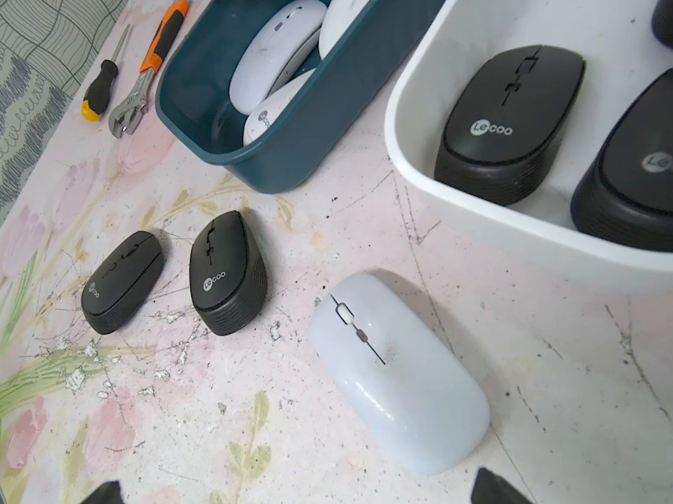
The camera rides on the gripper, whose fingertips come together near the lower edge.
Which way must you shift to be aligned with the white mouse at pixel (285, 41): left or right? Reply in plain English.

The white mouse at pixel (285, 41) is positioned to the gripper's left.

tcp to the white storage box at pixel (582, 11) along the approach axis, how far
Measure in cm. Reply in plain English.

Looking down the gripper's axis, the fingertips are behind the white storage box at pixel (582, 11) by 20.4 centimeters.

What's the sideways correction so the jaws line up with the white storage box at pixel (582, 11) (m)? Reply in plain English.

Compared with the fingertips, the white storage box at pixel (582, 11) sits off to the side by 0.169 meters to the right.

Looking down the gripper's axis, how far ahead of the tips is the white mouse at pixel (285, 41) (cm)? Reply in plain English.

The forward offset of the white mouse at pixel (285, 41) from the gripper's fingertips along the tool axis is 30.3 centimeters.

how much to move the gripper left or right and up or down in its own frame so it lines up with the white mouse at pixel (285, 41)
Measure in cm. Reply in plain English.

The sideways and vertical offset from the gripper's axis to the white mouse at pixel (285, 41) is 1.2 centimeters to the left and 12.6 centimeters up.

